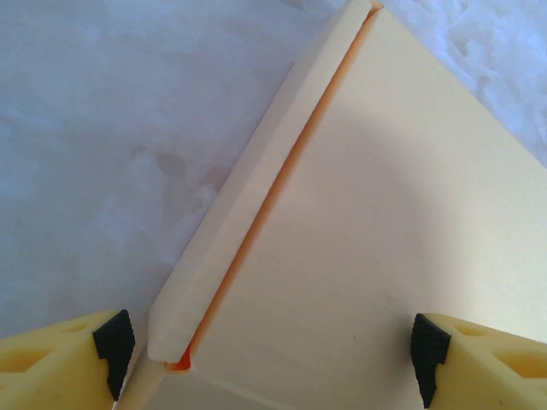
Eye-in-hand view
1. Should the end effector go left or right so it's aligned with the cream cardboard box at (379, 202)? Answer in a sentence.
Relative to my fingers, the cream cardboard box is on my right.
2. How far forward along the gripper's pointing direction does the cream cardboard box sit relative to the gripper's fingertips? Answer in a sentence.
The approach-axis offset between the TCP and the cream cardboard box is 1.1cm.
